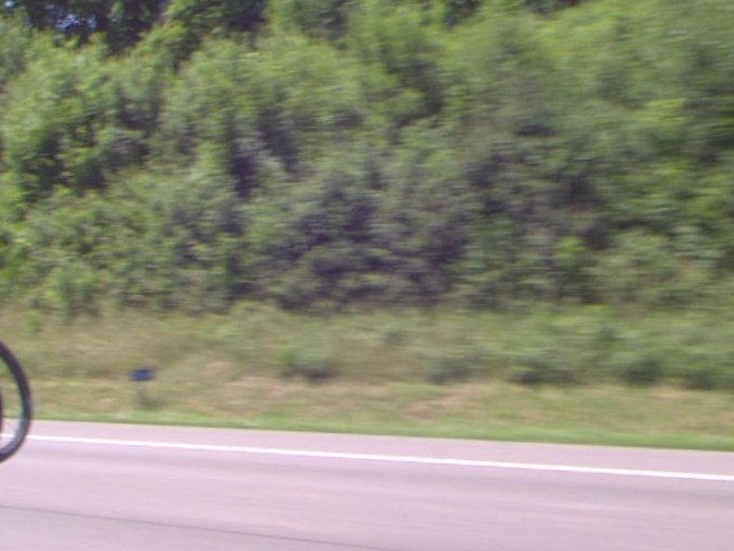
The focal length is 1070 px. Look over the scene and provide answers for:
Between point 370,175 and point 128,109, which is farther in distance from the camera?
point 128,109

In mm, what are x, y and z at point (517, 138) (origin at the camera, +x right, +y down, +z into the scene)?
(3396, -2957, 24399)

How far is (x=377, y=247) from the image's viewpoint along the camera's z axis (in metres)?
25.0

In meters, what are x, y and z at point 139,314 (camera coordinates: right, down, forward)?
(-5.94, 0.98, 27.97)

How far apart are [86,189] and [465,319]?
16.2 metres

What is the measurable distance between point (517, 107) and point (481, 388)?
7475 millimetres

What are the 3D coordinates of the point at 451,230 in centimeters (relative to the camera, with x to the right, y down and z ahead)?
(187, -96, 2377)

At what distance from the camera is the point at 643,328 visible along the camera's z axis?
20058 mm

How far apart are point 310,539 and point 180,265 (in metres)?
20.8

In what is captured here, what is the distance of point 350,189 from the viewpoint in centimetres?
2625

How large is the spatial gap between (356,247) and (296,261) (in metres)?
1.88

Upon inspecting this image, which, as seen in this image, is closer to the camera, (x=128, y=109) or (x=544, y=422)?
(x=544, y=422)

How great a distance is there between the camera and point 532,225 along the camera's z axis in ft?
75.4

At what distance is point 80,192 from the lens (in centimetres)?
3334

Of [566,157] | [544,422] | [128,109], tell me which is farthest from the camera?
[128,109]

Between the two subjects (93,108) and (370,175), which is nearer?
(370,175)

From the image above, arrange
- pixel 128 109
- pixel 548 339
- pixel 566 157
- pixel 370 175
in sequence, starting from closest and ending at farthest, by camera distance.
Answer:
pixel 548 339
pixel 566 157
pixel 370 175
pixel 128 109

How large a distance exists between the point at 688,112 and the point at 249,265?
11056mm

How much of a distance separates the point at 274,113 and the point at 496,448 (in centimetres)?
1597

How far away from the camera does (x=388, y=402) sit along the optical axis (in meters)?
21.0

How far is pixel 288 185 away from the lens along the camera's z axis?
27620 mm

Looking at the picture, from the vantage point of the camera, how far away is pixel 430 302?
23602 millimetres

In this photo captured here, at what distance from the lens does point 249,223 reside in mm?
27175
